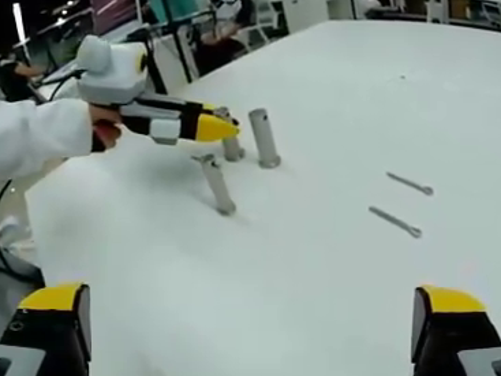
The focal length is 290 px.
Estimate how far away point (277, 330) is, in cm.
17.1
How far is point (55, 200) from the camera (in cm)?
40.8
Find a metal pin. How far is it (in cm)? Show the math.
Position in the image: (269, 159)
Endpoints: (258, 108), (271, 167)
Size in the image = √((271 − 258)² + (167 − 108)²) = 60 px
Physical size ≈ 6.7 cm
Distance from the camera = focal length × physical size ÷ size in the image = 290 × 6.7 ÷ 60 = 32.4 cm
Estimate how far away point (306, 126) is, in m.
0.38
